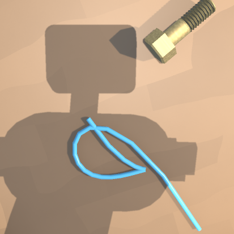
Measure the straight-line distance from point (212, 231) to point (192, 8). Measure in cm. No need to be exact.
18 centimetres

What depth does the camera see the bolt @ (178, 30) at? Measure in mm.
163 millimetres

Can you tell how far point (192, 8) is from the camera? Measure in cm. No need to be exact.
16 centimetres

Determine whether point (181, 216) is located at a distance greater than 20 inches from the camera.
No

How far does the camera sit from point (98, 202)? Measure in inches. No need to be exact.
8 inches

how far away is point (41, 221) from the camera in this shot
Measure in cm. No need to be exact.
21 centimetres

